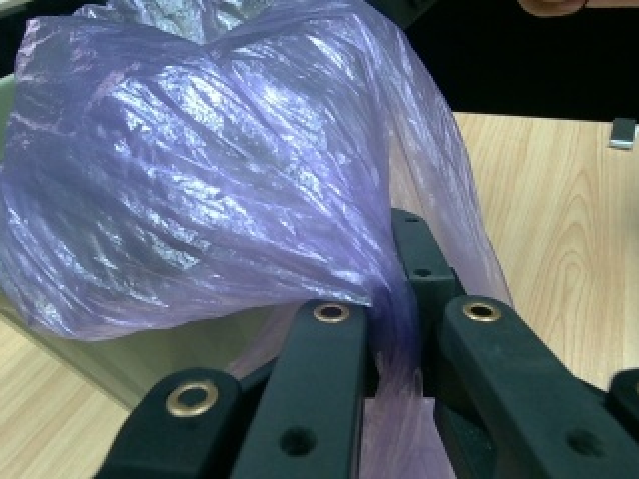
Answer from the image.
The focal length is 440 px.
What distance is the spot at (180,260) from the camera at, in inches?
Maybe 3.8 inches.
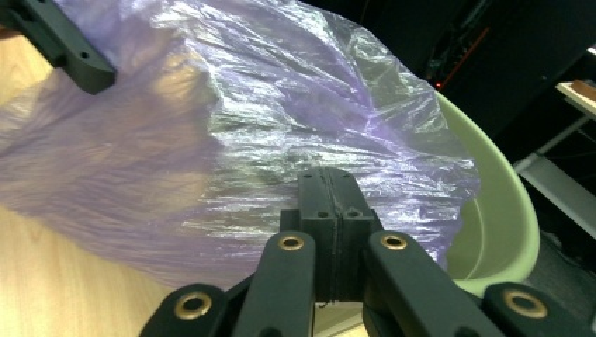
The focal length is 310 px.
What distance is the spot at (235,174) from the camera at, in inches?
Maybe 5.1 inches.
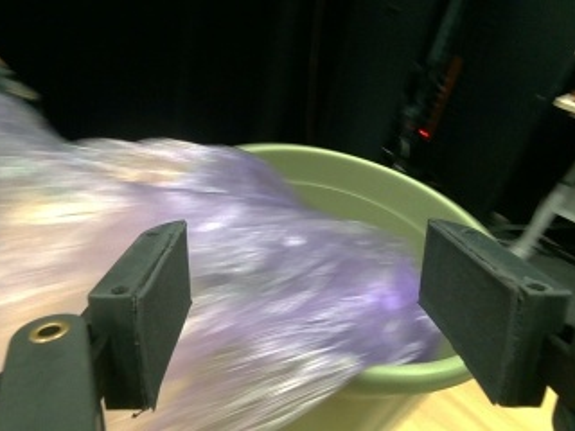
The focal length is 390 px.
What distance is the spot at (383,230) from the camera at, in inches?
Maybe 13.1 inches.
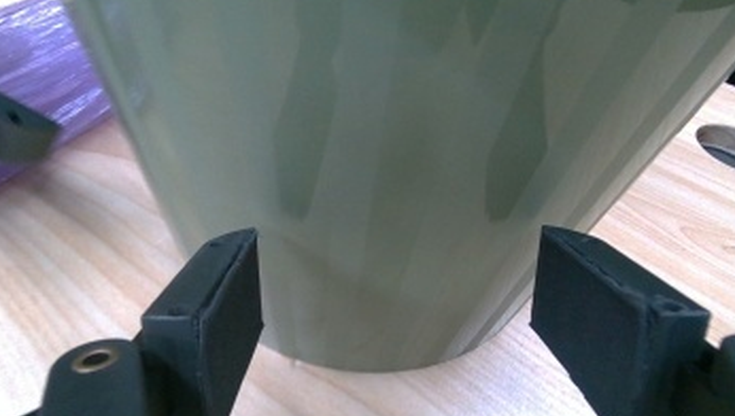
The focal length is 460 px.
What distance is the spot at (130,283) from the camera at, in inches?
Maybe 6.9 inches.
